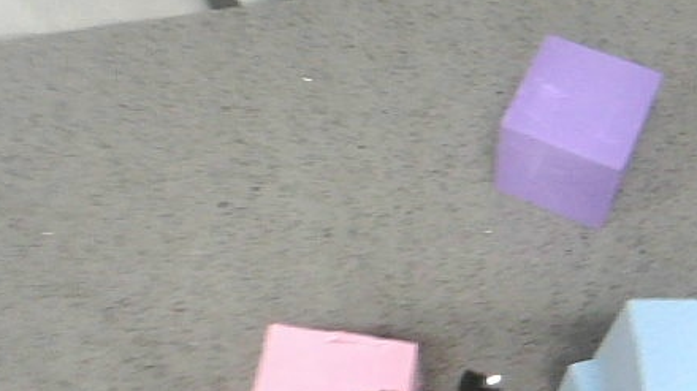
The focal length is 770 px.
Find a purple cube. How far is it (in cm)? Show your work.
Location: (575, 114)
Opposite edges: (540, 205), (600, 53)
Size in the image = sqrt((600 - 540)**2 + (205 - 53)**2) = 163 px
Real size ~ 7.9 cm
Distance from the camera = focal length * real size / size in the image = 770 * 7.9 / 163 = 37.3 cm
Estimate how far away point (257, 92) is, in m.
0.44
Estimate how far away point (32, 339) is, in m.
0.38
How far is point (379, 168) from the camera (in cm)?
42.0
